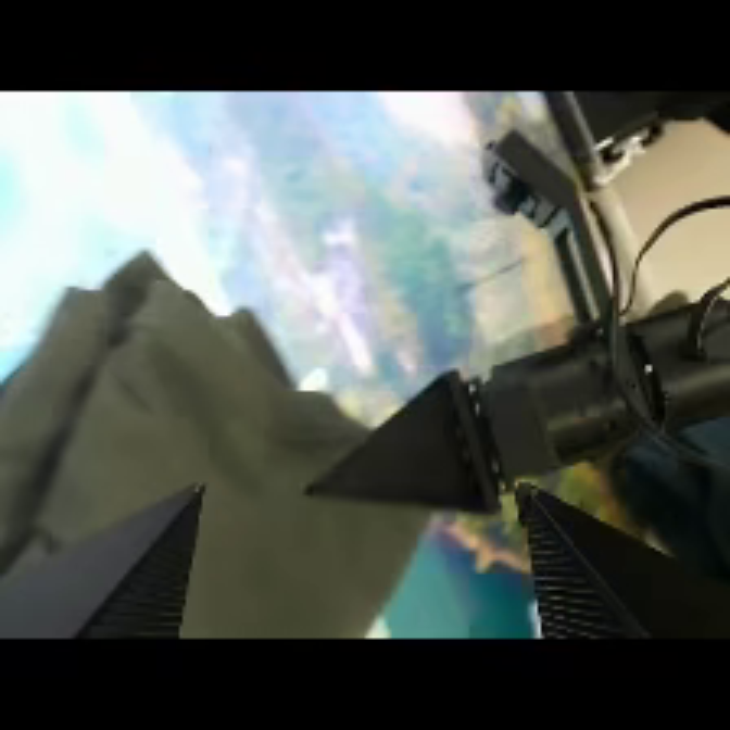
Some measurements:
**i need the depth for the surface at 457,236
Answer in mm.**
approximately 560 mm

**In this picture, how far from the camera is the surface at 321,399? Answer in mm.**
approximately 400 mm

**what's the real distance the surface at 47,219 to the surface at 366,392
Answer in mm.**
approximately 190 mm

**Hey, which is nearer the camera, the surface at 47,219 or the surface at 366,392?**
the surface at 47,219

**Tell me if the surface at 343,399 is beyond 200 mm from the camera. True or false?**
true

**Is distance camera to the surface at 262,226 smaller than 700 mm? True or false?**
true

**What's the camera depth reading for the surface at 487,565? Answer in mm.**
approximately 461 mm

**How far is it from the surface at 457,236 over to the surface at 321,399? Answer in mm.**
approximately 216 mm

